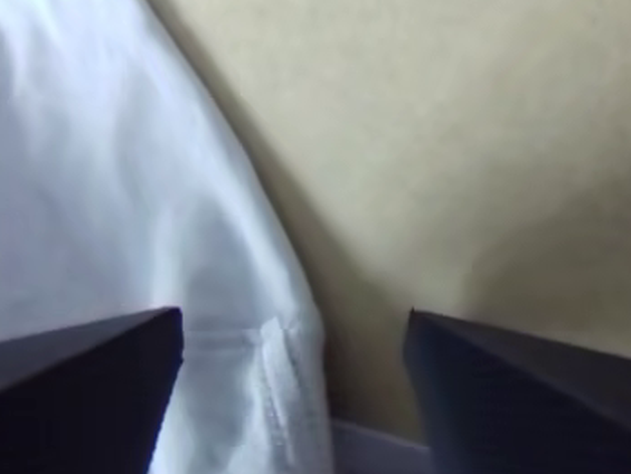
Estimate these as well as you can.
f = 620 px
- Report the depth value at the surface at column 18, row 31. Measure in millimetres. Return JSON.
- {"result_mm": 162}
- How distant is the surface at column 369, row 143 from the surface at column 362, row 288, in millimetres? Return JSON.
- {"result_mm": 30}
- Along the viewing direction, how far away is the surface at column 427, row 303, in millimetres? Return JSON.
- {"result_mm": 124}
